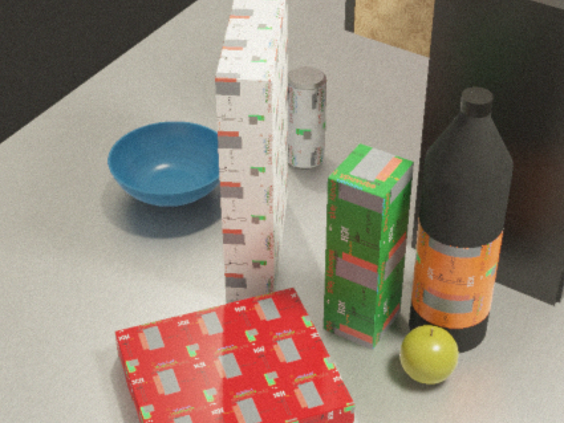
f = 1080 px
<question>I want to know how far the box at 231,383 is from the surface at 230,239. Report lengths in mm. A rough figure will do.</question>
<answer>171 mm</answer>
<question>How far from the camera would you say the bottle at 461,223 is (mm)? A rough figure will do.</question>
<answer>1070 mm</answer>
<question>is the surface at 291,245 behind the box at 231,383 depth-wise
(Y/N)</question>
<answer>Y</answer>
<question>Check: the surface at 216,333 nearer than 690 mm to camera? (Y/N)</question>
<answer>N</answer>
